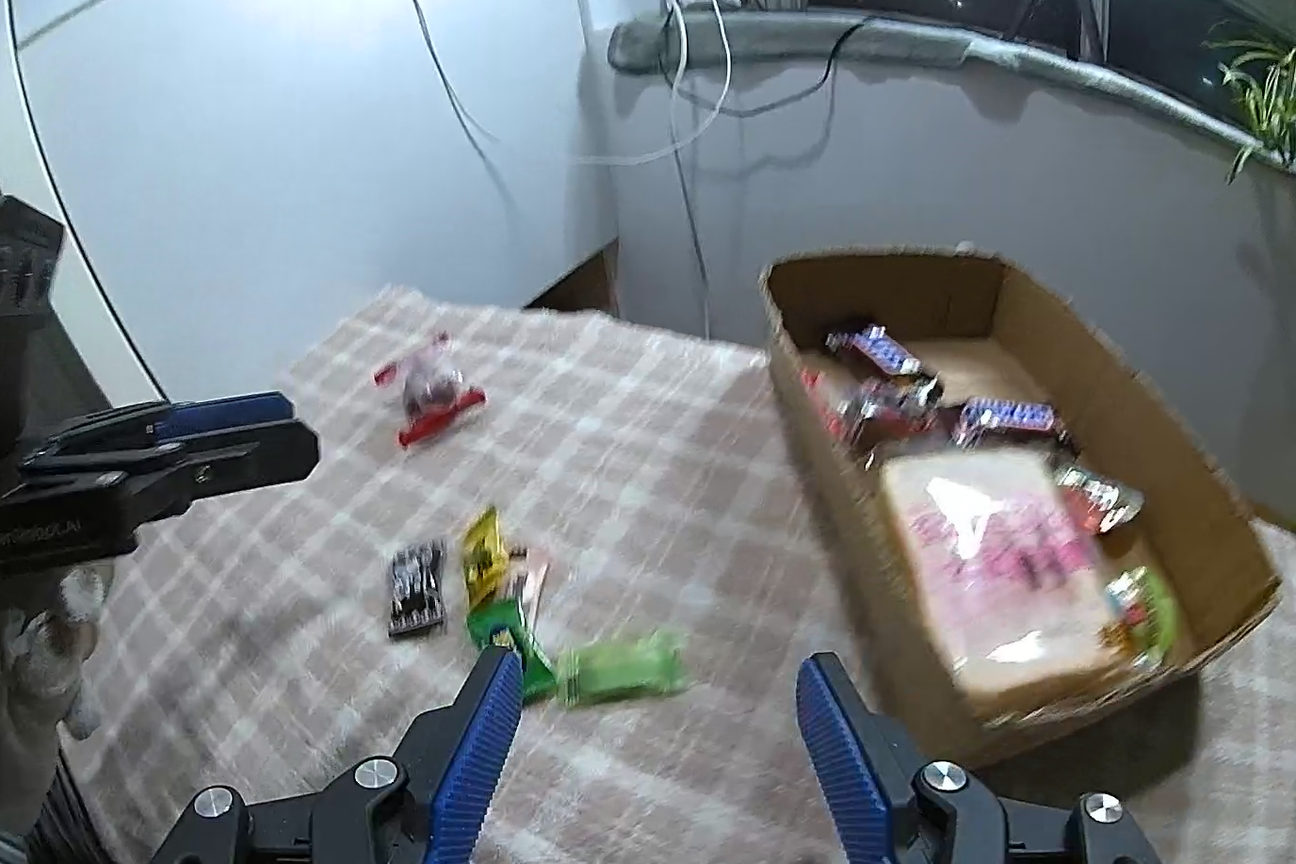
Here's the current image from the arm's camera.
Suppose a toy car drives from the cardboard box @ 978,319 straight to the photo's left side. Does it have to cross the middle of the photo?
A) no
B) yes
B) yes
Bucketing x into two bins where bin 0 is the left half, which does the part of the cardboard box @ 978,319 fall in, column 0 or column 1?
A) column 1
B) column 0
A) column 1
